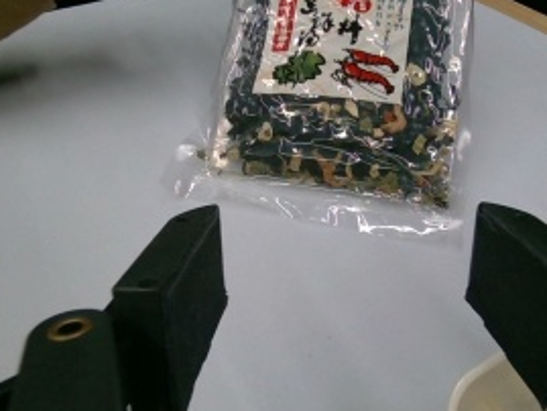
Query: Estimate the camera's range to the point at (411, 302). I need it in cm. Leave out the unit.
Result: 23.0
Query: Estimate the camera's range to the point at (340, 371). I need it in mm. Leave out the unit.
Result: 209
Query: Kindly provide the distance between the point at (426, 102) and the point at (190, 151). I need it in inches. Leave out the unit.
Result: 6.6
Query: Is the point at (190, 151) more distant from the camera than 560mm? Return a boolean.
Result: False
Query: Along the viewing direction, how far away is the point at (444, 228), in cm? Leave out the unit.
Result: 26.0
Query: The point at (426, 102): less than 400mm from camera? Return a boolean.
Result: True
